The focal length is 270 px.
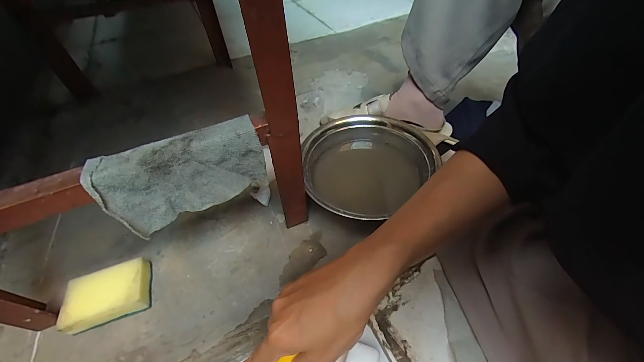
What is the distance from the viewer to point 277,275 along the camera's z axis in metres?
0.411

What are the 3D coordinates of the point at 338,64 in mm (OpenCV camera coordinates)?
(49, -342, 801)

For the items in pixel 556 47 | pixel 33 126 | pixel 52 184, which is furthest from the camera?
pixel 33 126

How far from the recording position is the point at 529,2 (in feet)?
1.219

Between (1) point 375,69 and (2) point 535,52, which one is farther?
(1) point 375,69

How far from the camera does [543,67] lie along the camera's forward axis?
9.36 inches

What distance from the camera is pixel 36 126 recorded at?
2.306ft

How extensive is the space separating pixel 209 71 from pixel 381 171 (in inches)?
21.96

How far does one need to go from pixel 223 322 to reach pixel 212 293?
46 millimetres

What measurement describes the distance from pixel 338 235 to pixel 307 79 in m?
0.492

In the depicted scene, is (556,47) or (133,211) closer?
(556,47)

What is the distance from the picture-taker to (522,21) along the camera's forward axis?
1.301 feet

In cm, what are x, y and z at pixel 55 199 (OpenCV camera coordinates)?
(-25.3, 1.8, 25.9)

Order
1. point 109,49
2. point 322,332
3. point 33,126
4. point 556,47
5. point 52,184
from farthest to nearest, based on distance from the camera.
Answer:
point 109,49 → point 33,126 → point 52,184 → point 556,47 → point 322,332

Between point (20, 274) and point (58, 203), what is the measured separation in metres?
0.305

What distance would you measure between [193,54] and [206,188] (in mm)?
868

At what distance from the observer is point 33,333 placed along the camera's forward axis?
0.372 metres

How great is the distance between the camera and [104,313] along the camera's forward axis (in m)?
0.357

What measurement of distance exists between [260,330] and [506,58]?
0.919 metres

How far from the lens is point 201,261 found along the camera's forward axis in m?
0.430

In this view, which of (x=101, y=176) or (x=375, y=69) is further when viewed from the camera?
(x=375, y=69)

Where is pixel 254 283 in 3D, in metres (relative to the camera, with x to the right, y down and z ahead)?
(-0.100, 0.151, 0.404)

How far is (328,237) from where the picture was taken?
17.63 inches
